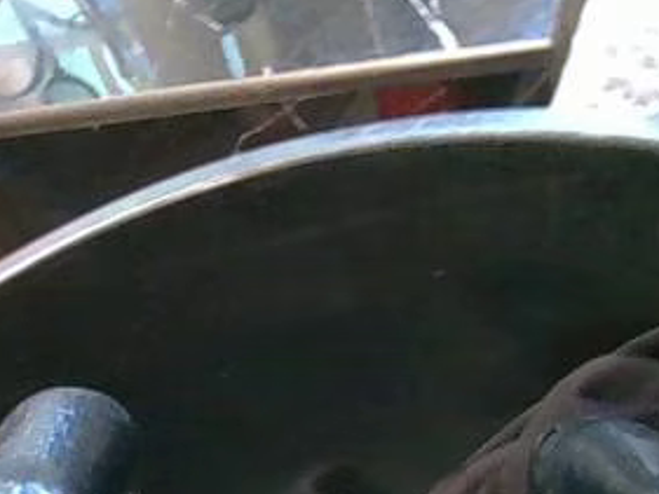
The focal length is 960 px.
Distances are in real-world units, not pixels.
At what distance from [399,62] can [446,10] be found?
0.04 metres

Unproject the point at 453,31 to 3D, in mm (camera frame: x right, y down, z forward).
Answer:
(49, -85, 395)

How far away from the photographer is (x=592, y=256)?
212 mm

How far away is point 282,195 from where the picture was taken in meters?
0.22

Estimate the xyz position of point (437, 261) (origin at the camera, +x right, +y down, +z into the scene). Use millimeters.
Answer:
(26, 4, 232)

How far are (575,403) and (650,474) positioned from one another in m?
0.12

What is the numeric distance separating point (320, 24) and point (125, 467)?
1.211ft

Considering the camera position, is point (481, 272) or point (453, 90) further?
point (453, 90)

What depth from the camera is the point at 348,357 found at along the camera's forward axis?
0.26 meters

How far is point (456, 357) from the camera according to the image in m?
0.25

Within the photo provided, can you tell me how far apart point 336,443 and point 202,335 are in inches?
2.36

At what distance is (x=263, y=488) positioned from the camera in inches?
11.46

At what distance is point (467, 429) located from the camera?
0.860ft

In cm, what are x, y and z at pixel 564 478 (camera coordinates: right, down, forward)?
(2.3, 2.3, 9.4)

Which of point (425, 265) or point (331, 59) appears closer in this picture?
point (425, 265)

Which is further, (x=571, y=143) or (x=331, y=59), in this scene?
(x=331, y=59)

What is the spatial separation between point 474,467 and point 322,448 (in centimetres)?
6.2

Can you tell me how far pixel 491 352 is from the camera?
0.24 metres

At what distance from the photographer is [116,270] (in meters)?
0.23

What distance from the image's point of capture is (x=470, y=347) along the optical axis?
0.24 metres

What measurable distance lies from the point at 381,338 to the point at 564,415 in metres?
0.06
